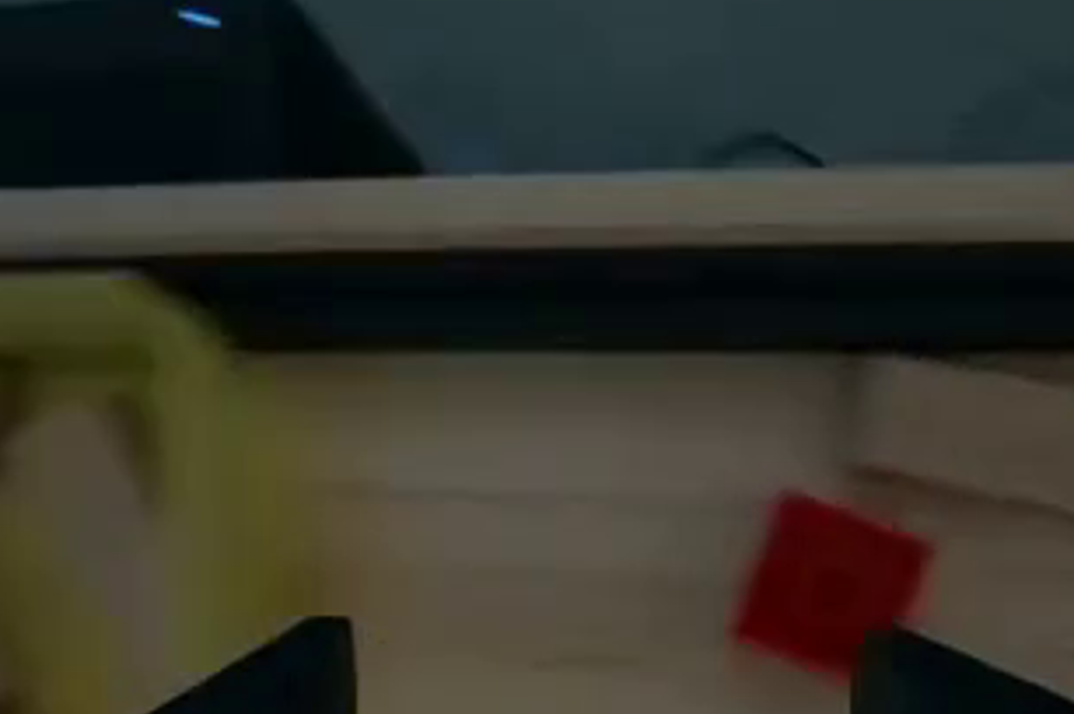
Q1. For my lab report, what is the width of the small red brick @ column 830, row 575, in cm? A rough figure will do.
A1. 3 cm

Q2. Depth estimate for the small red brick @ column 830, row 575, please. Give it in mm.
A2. 231 mm

